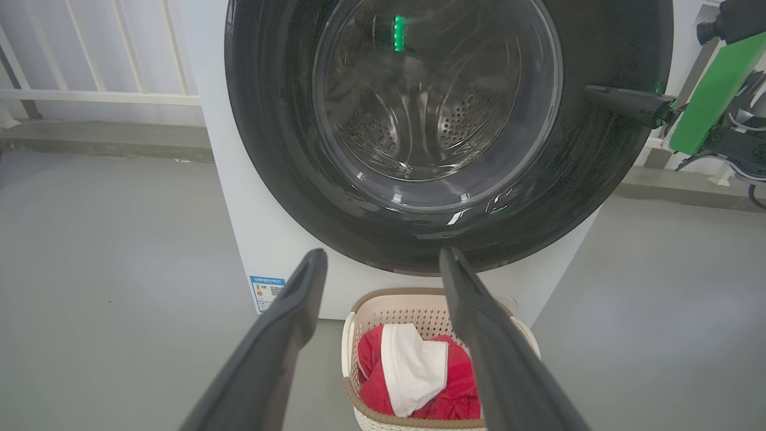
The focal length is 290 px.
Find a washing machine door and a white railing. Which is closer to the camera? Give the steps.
Washing machine door: at (269, 149), depth: about 39.6 cm
White railing: at (90, 95), depth: about 130.7 cm
Compare the depths: 39.6 < 130.7
Closer to the camera: washing machine door
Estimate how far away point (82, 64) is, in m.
1.237
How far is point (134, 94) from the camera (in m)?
1.292
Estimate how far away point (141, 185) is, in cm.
115.0
